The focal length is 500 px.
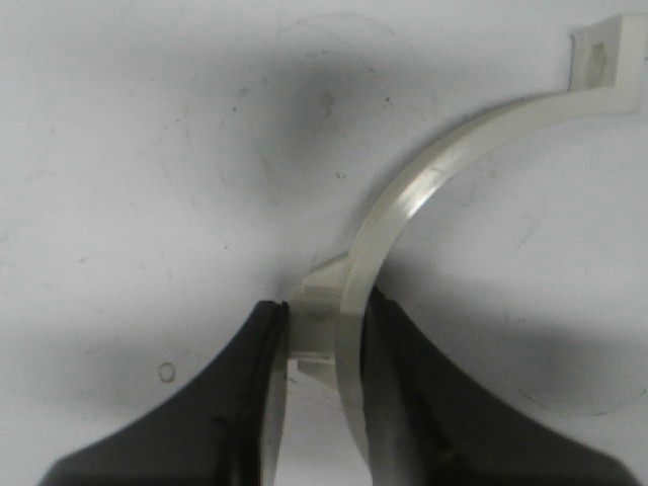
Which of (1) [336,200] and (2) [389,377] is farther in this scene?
(1) [336,200]

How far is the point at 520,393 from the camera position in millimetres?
139

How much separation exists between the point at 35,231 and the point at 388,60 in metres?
0.10

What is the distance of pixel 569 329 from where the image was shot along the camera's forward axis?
5.36 inches

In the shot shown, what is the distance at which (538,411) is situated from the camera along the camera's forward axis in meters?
0.14

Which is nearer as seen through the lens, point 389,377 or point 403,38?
point 389,377

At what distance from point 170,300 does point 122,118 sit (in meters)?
0.05

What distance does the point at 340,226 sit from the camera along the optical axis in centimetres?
13.1

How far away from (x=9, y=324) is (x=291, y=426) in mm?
81

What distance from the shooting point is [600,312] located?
5.33 inches

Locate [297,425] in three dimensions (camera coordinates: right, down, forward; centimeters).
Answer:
(-0.8, 5.7, 13.9)

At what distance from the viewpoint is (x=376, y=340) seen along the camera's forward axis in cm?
10.8

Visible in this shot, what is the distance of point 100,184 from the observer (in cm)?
12.8

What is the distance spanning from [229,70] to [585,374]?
125mm

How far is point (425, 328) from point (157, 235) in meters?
0.08

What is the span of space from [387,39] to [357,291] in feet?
0.21

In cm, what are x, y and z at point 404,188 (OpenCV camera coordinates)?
(1.9, -0.8, 12.0)

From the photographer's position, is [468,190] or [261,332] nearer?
[261,332]

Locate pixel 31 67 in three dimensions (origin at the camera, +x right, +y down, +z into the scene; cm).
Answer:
(-7.2, -3.8, 12.4)

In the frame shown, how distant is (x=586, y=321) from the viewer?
0.14 meters

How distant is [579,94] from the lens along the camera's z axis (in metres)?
0.12
